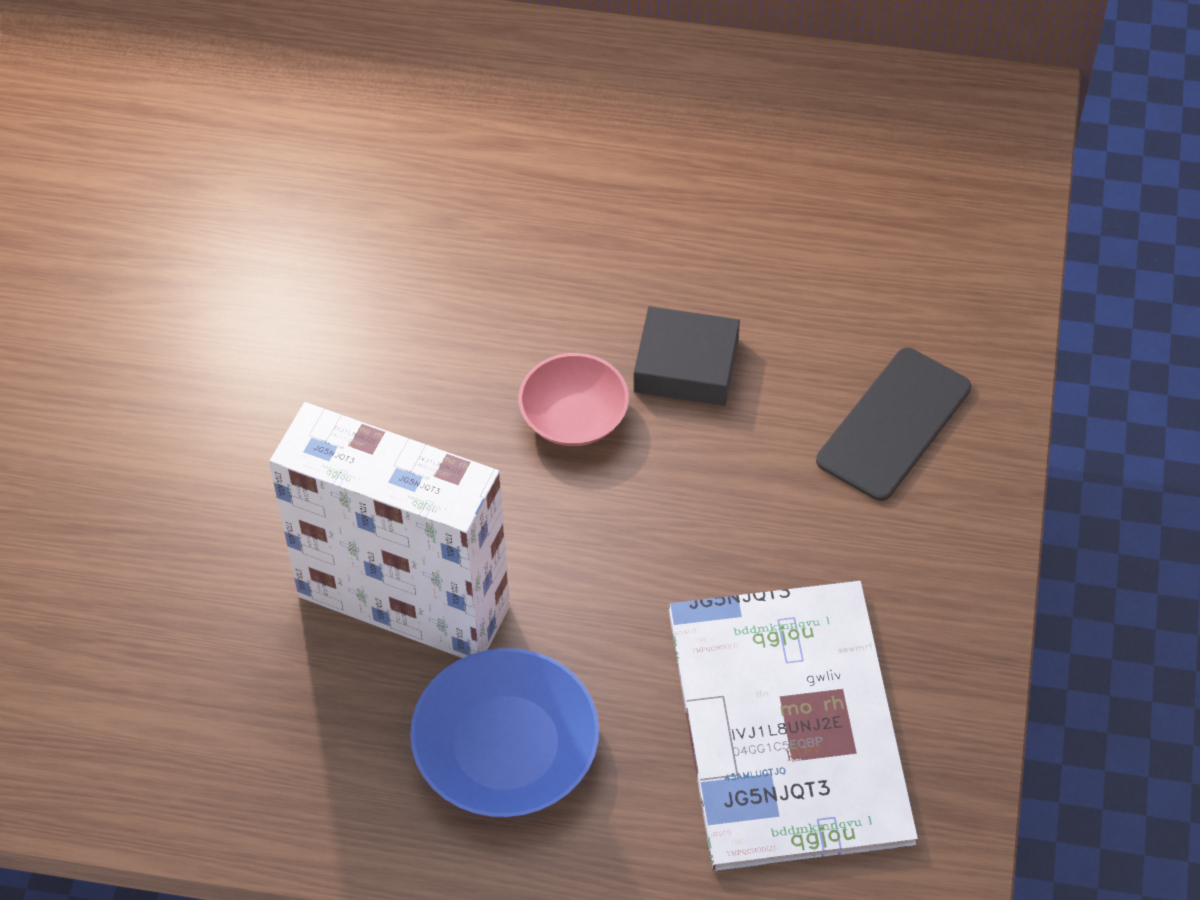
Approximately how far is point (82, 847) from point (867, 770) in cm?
60.6

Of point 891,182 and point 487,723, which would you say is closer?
point 487,723

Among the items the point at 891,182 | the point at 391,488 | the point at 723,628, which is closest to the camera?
the point at 391,488

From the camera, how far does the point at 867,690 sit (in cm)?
193.8

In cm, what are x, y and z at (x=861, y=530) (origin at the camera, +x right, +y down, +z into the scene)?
(21.6, 6.7, 203.4)

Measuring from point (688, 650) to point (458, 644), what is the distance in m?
0.183

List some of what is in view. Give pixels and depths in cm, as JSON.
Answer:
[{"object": "box", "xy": [393, 531], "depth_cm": 184.5}, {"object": "phone", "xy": [893, 424], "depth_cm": 208.3}]

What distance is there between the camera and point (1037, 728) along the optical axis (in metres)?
2.701

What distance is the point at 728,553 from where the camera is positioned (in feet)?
6.637

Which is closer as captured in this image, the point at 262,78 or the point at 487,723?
the point at 487,723

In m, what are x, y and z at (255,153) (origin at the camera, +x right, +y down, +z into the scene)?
(-0.318, -0.273, 2.267)

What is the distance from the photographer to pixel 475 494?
5.966ft

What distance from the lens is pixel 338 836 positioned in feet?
6.184

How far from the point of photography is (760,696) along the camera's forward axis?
1.935 metres

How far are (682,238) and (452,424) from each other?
284 mm

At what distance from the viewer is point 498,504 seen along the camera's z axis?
185.9 cm

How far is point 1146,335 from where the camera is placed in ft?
9.832

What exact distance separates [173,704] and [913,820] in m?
0.588
